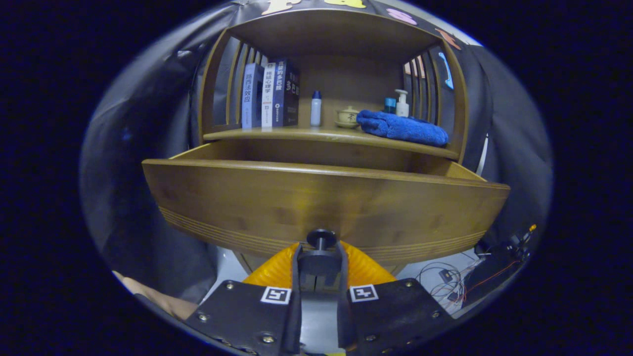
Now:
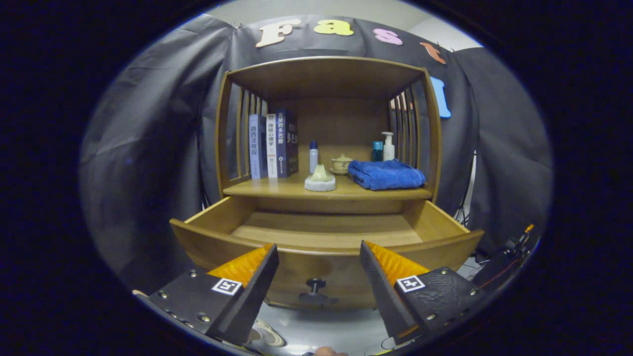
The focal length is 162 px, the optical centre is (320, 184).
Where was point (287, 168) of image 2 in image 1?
[284, 116]
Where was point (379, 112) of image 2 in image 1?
[392, 75]
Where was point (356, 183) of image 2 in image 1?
[367, 132]
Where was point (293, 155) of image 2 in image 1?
[292, 105]
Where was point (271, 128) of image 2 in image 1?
[269, 76]
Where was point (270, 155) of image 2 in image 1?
[265, 102]
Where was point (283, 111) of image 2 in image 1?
[284, 60]
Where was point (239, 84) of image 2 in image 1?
[238, 37]
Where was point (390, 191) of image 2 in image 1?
[410, 143]
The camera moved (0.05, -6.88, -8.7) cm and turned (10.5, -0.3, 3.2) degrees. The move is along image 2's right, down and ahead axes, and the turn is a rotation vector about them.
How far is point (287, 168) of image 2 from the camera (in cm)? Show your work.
In image 1: (284, 116)
Lens distortion: too large to triangulate
Depth ≈ 54.6 cm
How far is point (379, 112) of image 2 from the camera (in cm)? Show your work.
In image 1: (392, 75)
Lens distortion: too large to triangulate
Depth ≈ 61.5 cm
